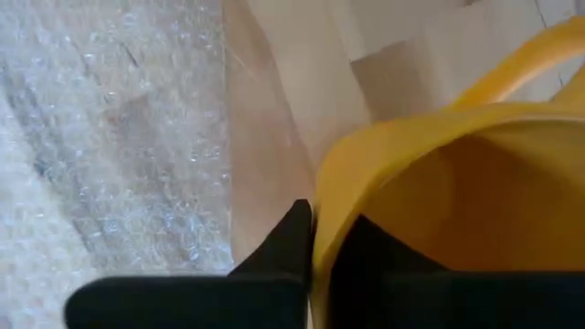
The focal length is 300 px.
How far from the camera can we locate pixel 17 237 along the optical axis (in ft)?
0.49

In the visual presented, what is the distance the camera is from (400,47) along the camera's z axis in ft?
0.51

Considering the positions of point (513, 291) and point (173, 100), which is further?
point (173, 100)

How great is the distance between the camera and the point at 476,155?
12.7 centimetres

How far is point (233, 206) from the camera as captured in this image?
0.15 meters

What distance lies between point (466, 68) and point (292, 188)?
11.3 cm

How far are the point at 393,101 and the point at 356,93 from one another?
0.067 feet

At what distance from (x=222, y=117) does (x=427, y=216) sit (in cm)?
11.1

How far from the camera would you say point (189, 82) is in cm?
14.9

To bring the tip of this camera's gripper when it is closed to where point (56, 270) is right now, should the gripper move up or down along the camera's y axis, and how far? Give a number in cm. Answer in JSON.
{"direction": "down", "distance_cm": 3.6}

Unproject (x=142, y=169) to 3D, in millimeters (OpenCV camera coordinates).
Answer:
(-77, 2, 151)

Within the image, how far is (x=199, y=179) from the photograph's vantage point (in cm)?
15.3

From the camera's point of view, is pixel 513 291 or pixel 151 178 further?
pixel 151 178

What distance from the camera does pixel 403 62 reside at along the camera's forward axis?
0.15 metres

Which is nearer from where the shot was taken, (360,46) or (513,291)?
(513,291)

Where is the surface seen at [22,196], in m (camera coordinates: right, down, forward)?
(-0.137, 0.015, 0.149)

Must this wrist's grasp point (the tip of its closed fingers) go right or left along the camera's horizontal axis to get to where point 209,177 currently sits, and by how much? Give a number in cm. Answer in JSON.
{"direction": "left", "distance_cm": 5.3}

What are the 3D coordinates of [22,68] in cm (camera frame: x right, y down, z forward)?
(-13.2, -4.8, 14.4)

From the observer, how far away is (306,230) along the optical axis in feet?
0.26

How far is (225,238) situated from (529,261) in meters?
0.14

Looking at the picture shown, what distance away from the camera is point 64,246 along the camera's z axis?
0.498 ft

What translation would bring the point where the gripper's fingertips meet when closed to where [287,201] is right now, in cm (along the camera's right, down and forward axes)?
(-1.3, 0.0, 4.7)

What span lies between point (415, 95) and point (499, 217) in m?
0.07

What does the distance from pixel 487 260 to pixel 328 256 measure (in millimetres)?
94

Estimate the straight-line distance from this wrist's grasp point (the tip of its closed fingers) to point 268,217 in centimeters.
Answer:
5.4
